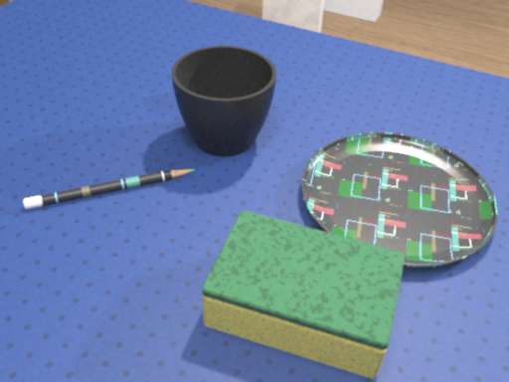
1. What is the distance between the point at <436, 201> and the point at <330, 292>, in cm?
15.0
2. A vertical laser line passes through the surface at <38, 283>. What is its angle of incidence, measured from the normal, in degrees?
0
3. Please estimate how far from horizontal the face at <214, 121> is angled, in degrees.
81
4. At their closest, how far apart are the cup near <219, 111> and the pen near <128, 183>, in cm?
2.2
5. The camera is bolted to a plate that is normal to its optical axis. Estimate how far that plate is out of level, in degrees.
47
